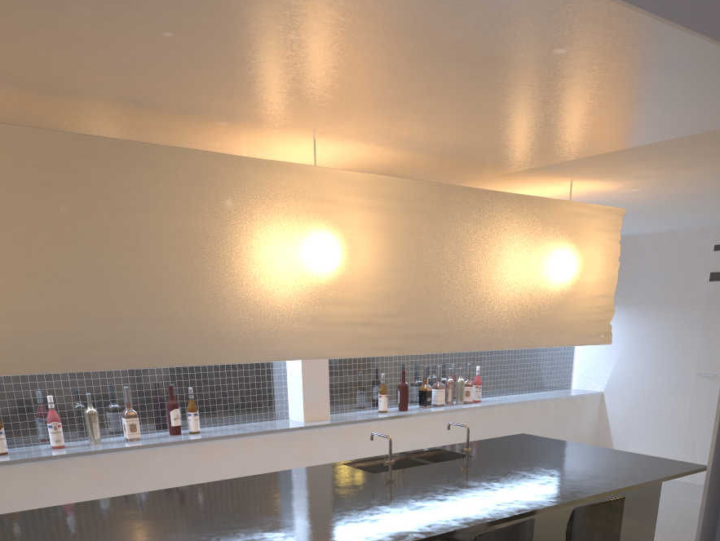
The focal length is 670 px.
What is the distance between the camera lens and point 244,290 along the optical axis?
160 cm

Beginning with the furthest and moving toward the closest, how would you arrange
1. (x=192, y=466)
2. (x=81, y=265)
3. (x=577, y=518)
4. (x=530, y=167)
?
1. (x=192, y=466)
2. (x=530, y=167)
3. (x=577, y=518)
4. (x=81, y=265)

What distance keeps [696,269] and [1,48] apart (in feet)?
10.5

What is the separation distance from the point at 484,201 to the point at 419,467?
2.61ft

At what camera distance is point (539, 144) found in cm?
183

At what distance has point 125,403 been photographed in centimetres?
245

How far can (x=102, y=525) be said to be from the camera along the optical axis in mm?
1546

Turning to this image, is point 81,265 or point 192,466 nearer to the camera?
point 81,265

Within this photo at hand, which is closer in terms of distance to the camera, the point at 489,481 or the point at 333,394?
the point at 489,481

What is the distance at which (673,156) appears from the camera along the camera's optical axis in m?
1.95

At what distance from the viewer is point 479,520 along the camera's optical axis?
61.2 inches

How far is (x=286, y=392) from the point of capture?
2.93 m

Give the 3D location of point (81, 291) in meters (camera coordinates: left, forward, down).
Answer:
(0.54, 1.40, 0.04)

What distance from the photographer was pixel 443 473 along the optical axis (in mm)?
2065

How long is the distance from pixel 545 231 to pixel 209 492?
1245mm

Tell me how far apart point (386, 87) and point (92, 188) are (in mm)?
571

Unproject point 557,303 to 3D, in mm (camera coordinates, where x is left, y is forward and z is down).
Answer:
(-611, 2206, 94)

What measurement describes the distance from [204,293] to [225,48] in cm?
49

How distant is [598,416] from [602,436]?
0.38 feet

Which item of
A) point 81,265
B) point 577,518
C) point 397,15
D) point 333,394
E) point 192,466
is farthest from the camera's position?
point 333,394

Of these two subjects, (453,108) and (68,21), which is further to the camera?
(453,108)

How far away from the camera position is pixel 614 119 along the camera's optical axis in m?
1.61

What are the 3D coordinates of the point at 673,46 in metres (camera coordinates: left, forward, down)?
(-0.47, 1.20, -0.31)
